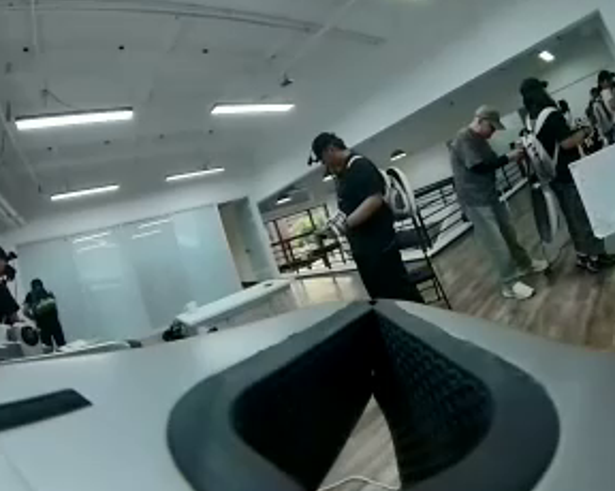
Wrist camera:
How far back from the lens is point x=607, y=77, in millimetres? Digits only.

2493

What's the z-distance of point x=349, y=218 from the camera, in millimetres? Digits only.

2068

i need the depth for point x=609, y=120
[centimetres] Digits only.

270

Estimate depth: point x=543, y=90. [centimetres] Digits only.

178

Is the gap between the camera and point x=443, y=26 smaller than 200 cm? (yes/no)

no

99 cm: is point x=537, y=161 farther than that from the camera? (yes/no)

yes

